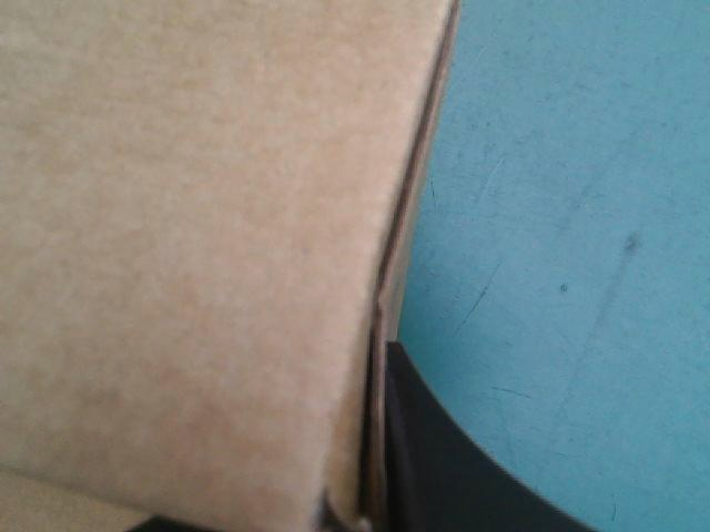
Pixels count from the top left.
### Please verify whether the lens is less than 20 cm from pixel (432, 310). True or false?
False.

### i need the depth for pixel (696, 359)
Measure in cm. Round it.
About 24 cm.

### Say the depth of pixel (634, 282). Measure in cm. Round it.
About 25 cm.

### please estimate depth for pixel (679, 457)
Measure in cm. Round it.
About 24 cm.

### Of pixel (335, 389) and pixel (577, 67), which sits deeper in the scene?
Pixel (577, 67).

